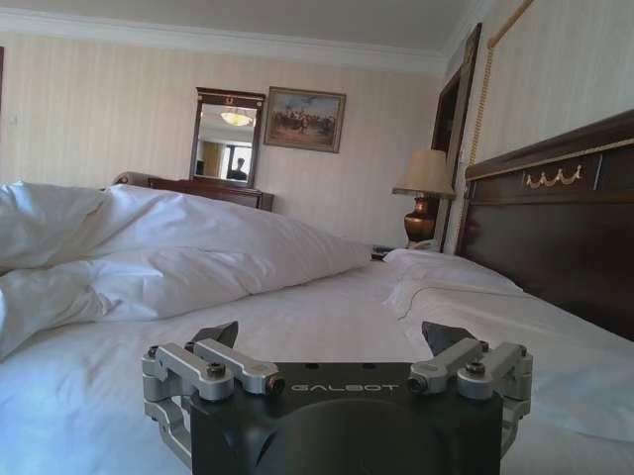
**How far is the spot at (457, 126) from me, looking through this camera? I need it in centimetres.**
285.6 cm

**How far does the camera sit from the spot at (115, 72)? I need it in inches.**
165.3 in

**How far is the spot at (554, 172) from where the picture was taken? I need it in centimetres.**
127.0 cm

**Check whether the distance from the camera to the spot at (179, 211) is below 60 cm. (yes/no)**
no

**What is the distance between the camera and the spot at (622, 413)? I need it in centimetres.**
56.2 cm

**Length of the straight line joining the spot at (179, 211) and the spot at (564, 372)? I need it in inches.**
34.3 in

